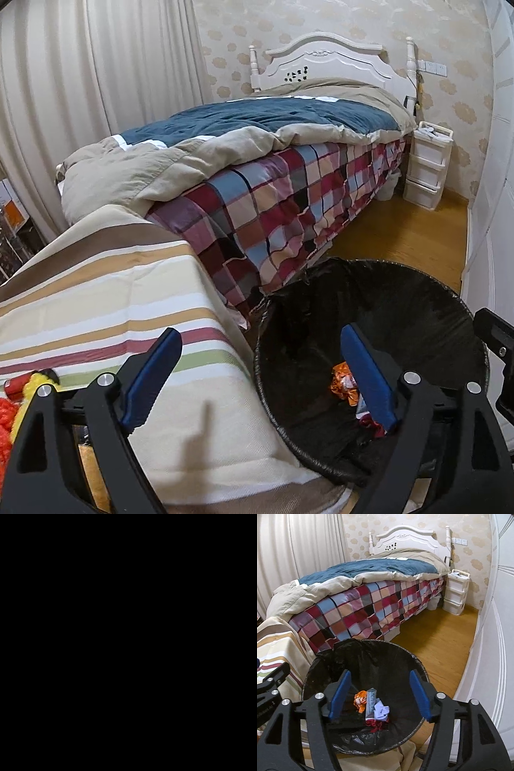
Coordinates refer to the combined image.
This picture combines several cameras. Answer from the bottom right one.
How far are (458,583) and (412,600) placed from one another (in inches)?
32.16

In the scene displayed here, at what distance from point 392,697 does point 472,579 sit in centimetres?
185.5

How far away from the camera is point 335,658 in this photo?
301 mm

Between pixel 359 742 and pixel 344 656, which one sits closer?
pixel 359 742

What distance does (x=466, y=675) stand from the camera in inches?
26.13

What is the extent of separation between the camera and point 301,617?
1.245ft

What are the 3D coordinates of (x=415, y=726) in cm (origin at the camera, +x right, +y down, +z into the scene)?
(4.9, 13.3, 15.6)

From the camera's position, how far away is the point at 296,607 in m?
0.352

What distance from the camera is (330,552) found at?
62.35 inches

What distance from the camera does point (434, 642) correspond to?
1.095 m

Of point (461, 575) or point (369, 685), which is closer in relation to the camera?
point (369, 685)

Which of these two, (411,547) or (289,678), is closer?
(289,678)

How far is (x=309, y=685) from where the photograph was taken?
0.757 feet

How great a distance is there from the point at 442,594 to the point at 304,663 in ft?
5.611

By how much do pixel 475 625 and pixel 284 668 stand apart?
1734mm

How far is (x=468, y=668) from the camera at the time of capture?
0.687 m

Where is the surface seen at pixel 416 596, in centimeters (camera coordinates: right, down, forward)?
(26.0, -38.1, 94.3)

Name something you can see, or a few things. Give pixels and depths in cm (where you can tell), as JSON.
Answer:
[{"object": "white carved headboard", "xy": [404, 539], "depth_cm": 142.7}, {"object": "grey-blue printed sachet", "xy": [370, 704], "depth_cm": 27.4}, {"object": "glossy black plastic bag", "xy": [333, 660], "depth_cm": 29.8}, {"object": "crumpled orange-and-white foil wrapper", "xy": [360, 700], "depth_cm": 28.7}, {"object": "teal-and-beige quilt", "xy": [360, 567]}, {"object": "dark red crinkled wrapper", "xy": [375, 725], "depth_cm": 24.2}]
